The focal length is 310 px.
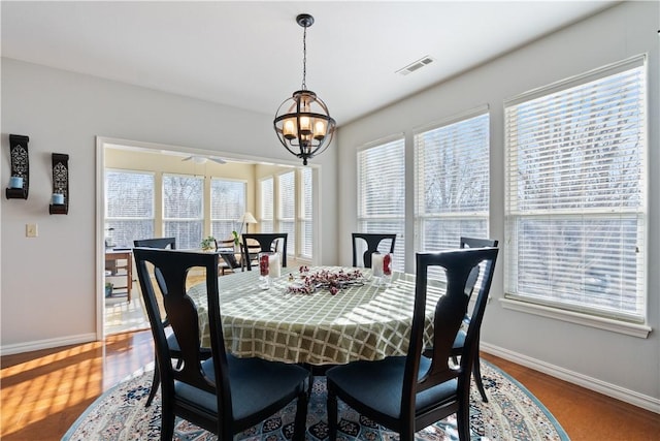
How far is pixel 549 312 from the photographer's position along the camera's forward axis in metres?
2.49

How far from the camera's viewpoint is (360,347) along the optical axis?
131 centimetres

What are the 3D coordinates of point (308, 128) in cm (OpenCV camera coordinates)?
(-14, -61, 208)

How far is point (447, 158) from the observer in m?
3.35

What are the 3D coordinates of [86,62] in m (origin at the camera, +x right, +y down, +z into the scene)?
(-2.29, -1.48, 2.91)

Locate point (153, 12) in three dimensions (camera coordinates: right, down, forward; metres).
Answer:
(-1.27, -1.48, 2.22)

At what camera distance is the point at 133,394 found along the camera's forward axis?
7.09 ft

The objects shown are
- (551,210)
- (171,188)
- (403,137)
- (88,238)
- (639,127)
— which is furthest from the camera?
(171,188)

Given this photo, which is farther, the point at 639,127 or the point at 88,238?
the point at 88,238

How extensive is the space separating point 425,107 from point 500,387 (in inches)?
111

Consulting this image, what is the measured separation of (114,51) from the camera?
2709 millimetres

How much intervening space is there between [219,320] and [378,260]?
1.22 m

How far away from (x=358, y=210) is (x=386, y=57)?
223cm

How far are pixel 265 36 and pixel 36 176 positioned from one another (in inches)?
100

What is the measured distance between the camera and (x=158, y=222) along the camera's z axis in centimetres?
636

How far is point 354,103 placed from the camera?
4.00 metres

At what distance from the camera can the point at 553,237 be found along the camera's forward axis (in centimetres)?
251

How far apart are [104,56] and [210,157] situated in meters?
1.46

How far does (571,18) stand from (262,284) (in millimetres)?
2969

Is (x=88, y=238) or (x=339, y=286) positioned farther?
(x=88, y=238)

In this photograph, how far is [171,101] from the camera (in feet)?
11.8

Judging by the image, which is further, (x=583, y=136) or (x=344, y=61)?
(x=344, y=61)

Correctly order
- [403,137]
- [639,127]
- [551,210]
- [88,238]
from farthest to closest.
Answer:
[403,137], [88,238], [551,210], [639,127]
